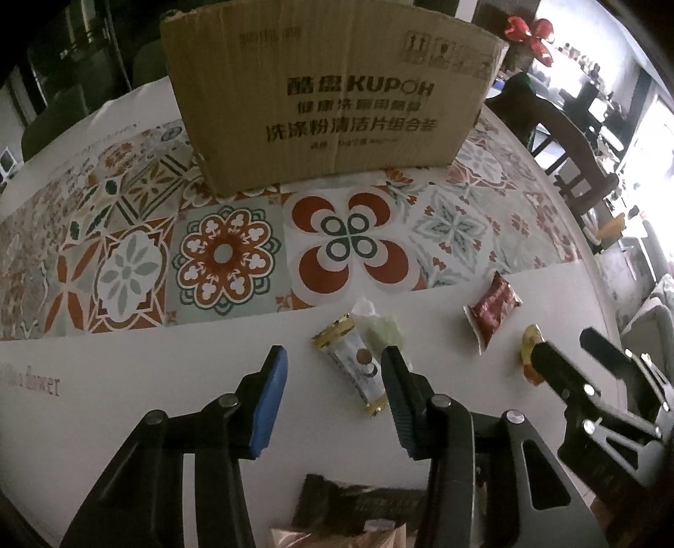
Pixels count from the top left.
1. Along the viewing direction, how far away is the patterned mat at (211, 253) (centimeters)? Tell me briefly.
It's 16.9 cm away.
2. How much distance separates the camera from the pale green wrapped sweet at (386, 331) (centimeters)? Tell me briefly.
I'd estimate 14.7 cm.
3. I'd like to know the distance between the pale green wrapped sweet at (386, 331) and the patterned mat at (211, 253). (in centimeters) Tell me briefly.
It comes to 12.9 cm.
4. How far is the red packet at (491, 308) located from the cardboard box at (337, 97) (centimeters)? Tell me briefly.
It comes to 16.7 cm.
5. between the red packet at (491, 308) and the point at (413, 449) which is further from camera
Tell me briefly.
The red packet at (491, 308) lies farther out.
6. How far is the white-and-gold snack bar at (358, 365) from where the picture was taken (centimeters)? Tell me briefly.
It's about 13.8 cm away.
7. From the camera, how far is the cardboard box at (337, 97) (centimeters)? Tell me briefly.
It's roughly 13.1 cm from the lens.
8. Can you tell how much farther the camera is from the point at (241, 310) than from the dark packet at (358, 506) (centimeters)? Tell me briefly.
It's 5.0 cm farther away.
